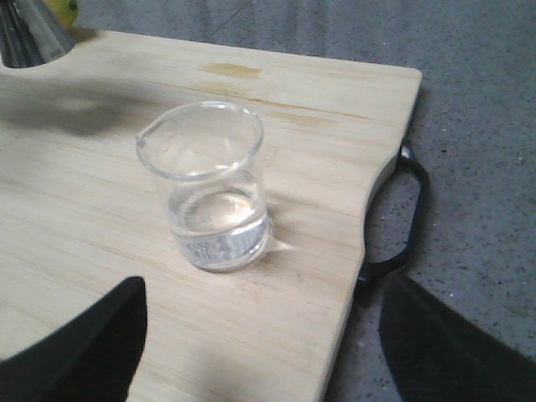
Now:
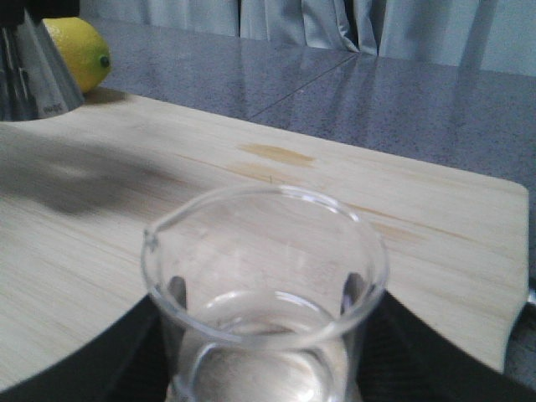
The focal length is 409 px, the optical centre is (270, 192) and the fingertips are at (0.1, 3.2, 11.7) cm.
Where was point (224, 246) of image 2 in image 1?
[184, 142]
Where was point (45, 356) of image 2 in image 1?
[91, 224]
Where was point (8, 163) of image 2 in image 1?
[21, 106]
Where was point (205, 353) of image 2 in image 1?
[186, 208]
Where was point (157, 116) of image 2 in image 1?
[127, 48]
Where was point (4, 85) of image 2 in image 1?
[17, 41]
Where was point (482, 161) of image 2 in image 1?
[402, 51]
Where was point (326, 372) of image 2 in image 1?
[252, 202]
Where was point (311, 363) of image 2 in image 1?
[245, 200]
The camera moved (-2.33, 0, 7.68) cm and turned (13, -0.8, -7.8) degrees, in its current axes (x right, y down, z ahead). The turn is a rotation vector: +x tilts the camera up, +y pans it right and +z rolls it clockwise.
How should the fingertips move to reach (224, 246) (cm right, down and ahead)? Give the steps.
Match in image 1: (184, 142)
Lens distortion: small
Without the rotation = (184, 142) rotated by (-13, 0.8, 7.8) degrees = (192, 224)
Shift in x = 192 − 224 = -32 px
Pixels from centre = 192 − 270 = -78 px
Depth = (focal length × move right − pixels from centre × move ahead) / shift = (409 × (-2.33) − (-78) × 7.68) / (-32) = (-952.97 − (-599.04)) / (-32) = -353.93 / (-32) = 11.1 cm
Right of the camera = (x − centre x) × depth / focal length = (224 − 270) × 11.1 / 409 = -1.2 cm
Down from the camera = (y − centre y) × depth / focal length = (246 − 192) × 11.1 / 409 = 1.5 cm
Offset = (right, down, depth) − fingertips = (-1.2, 1.5, 11.1) − (0.1, 3.2, 11.7) = (-1.3, -1.7, -0.6) cm
If I closed now, would that point be between the fingertips? no
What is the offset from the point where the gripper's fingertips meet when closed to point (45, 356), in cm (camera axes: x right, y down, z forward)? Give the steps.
Match in image 1: (91, 224)
Lens distortion: small
Without the rotation = (91, 224) rotated by (-13, 0.8, 7.8) degrees = (82, 294)
Shift in y = 294 − 356 = -62 px
Pixels from centre = 294 − 192 = 102 px
Depth = (focal length × move down − pixels from centre × move ahead) / shift = (409 × 0 − 102 × 7.68) / (-62) = (0 − 783.36) / (-62) = -783.36 / (-62) = 12.6 cm
Right of the camera = (x − centre x) × depth / focal length = (45 − 270) × 12.6 / 409 = -6.9 cm
Down from the camera = (y − centre y) × depth / focal length = (356 − 192) × 12.6 / 409 = 5.1 cm
Offset = (right, down, depth) − fingertips = (-6.9, 5.1, 12.6) − (0.1, 3.2, 11.7) = (-7.0, 1.9, 0.9) cm
If I closed now, would that point be between the fingertips? no
